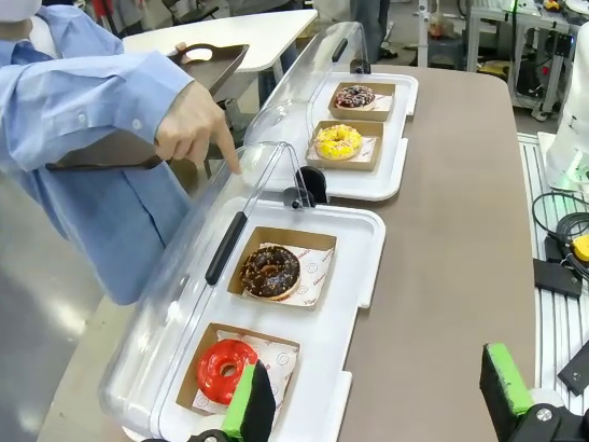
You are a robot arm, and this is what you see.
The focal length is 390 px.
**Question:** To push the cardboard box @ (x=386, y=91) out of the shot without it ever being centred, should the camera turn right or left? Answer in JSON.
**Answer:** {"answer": "left"}

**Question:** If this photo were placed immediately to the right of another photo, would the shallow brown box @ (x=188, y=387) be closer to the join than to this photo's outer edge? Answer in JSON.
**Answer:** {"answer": "yes"}

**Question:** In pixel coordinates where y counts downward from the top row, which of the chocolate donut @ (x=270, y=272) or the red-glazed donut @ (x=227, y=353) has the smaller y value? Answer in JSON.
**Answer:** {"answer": "the chocolate donut"}

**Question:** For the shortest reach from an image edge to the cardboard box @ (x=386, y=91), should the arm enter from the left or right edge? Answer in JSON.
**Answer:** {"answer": "right"}

